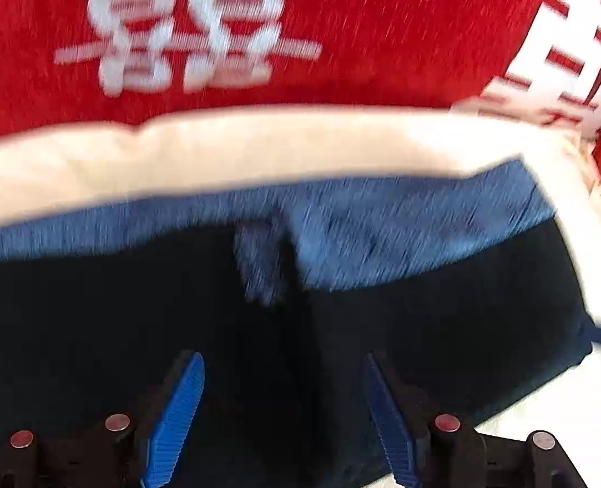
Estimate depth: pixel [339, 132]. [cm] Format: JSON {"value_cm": 27.9}
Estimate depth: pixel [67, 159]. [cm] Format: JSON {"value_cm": 23.8}
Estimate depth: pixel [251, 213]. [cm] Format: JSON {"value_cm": 20.6}
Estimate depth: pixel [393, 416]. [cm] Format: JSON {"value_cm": 8.0}
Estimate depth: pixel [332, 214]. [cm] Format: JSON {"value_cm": 20.1}
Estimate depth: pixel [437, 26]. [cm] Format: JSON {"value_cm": 21.9}
